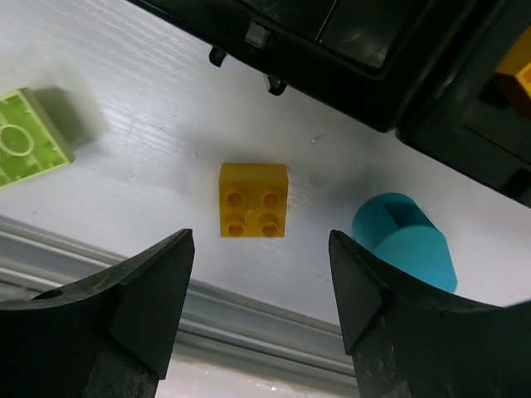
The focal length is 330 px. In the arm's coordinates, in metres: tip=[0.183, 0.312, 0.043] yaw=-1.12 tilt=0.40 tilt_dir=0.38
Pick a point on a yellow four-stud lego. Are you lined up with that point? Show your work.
Yellow four-stud lego: at (253, 199)
Going straight down, the gripper lands at: (260, 226)
Error right in the image ≈ -0.003 m
Error up in the image ≈ 0.015 m
Image right, in the arm's axes = (cos(yaw), sin(yaw)) = (cos(-1.12), sin(-1.12)) = (0.436, -0.900)
Image up, in the arm's axes = (-sin(yaw), cos(yaw)) = (0.900, 0.436)
Move = error right * image right + error up * image up = -0.003 * (0.436, -0.900) + 0.015 * (0.900, 0.436) = (0.012, 0.009) m
Target = tip + move = (0.183, 0.312) + (0.012, 0.009) = (0.195, 0.321) m
Length of the move = sqrt(0.012^2 + 0.009^2) = 0.015 m
Lined up (within 0.02 m)? 0.015 < 0.02, so yes
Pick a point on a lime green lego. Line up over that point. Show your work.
Lime green lego: at (30, 137)
Going straight down, the gripper lands at: (260, 226)
Error right in the image ≈ -0.093 m
Error up in the image ≈ 0.046 m
Image right, in the arm's axes = (cos(yaw), sin(yaw)) = (cos(-1.12), sin(-1.12)) = (0.436, -0.900)
Image up, in the arm's axes = (-sin(yaw), cos(yaw)) = (0.900, 0.436)
Move = error right * image right + error up * image up = -0.093 * (0.436, -0.900) + 0.046 * (0.900, 0.436) = (0.001, 0.104) m
Target = tip + move = (0.183, 0.312) + (0.001, 0.104) = (0.184, 0.416) m
Length of the move = sqrt(0.001^2 + 0.104^2) = 0.104 m
Lined up already (within 0.02 m)? 0.104 >= 0.02, so no
